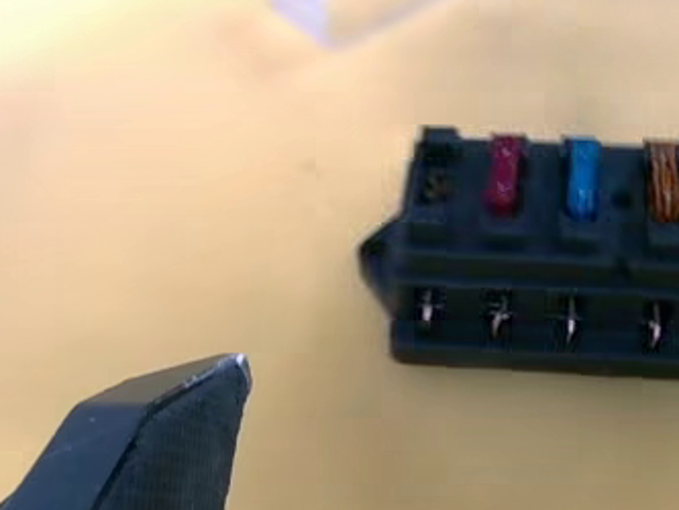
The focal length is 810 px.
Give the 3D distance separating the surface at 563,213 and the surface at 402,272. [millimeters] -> 35 mm
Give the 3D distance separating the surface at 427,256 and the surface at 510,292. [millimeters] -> 19 mm
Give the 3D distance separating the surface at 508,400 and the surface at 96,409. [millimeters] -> 107 mm
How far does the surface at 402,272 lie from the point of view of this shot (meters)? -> 0.165 m
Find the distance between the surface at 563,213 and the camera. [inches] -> 6.2 in
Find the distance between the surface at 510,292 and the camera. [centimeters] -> 16.1 cm
